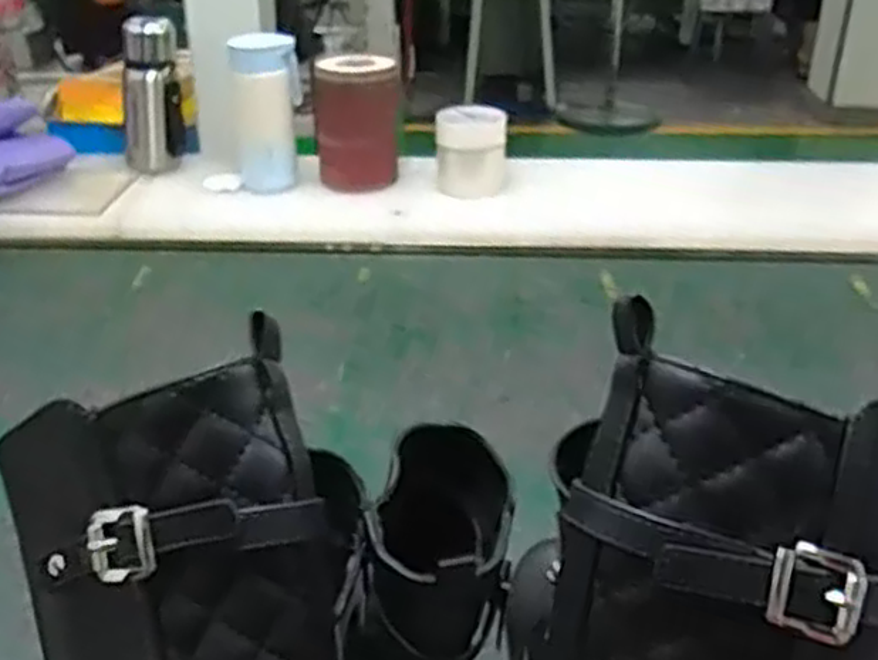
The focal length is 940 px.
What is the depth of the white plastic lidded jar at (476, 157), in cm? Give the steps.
Endpoints: (471, 104), (471, 199)
Real span ≈ 11.8 cm
Apparent span = 199 - 104 = 95 px
Depth = focal length × real span / apparent span = 940 × 11.8 / 95 = 116.8 cm
